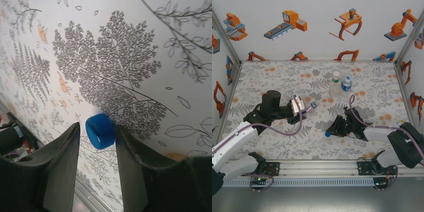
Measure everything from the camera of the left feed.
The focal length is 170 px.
I want to know the distance between the gripper fingertips and the blue cap @ (99, 131). 5 mm
